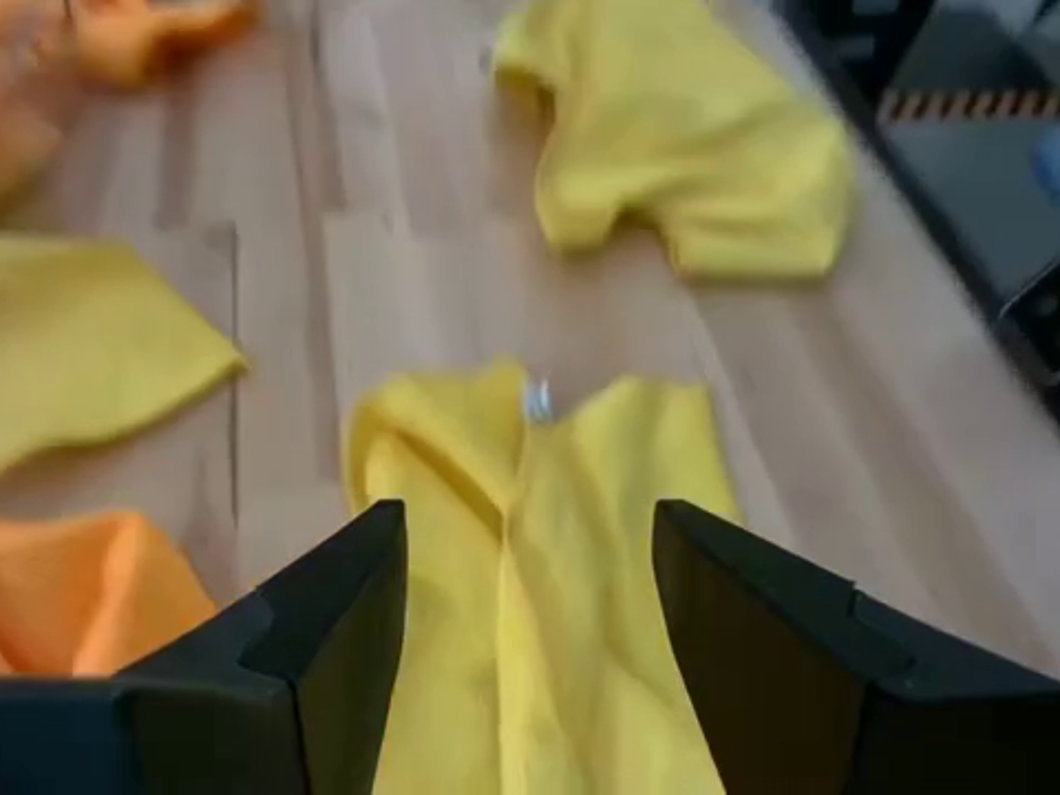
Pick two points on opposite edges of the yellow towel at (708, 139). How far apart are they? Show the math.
Real span ~ 15.9 cm
Edge pixels: (548, 139), (844, 139)
Span in pixels = 844 - 548 = 296 px
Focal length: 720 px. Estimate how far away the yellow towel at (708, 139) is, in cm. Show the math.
Depth = focal length * real span / span in pixels = 720 * 15.9 / 296 = 38.7 cm
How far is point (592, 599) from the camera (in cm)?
24.9
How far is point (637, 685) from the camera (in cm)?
24.2
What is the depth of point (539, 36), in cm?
42.7
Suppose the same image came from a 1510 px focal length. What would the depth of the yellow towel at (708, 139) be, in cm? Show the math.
Depth = focal length * real span / span in pixels = 1510 * 15.9 / 296 = 81.1 cm
